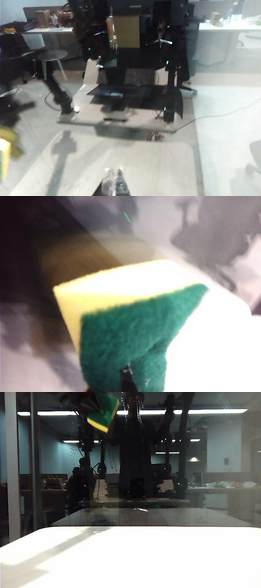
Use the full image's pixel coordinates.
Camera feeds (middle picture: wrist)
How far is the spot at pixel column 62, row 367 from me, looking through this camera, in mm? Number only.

464

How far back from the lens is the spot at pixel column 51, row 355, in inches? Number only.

19.1

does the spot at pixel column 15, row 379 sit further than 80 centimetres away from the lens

no

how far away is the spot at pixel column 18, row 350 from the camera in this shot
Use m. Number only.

0.495

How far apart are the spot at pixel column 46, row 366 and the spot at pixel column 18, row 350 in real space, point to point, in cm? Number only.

9.8

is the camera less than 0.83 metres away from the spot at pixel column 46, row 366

yes

